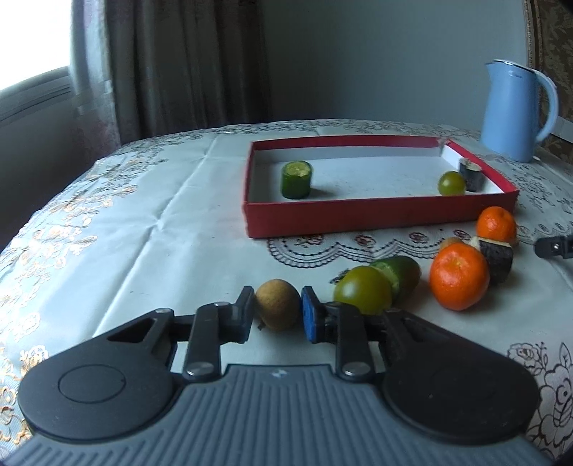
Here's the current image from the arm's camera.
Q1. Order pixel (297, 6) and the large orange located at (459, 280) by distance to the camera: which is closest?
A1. the large orange located at (459, 280)

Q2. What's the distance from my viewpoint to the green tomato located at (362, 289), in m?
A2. 0.142 m

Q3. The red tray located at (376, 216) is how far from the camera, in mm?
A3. 218 mm

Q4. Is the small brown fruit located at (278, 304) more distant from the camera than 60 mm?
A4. yes

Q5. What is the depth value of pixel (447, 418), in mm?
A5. 36 mm

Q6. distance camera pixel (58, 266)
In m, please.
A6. 0.203 m

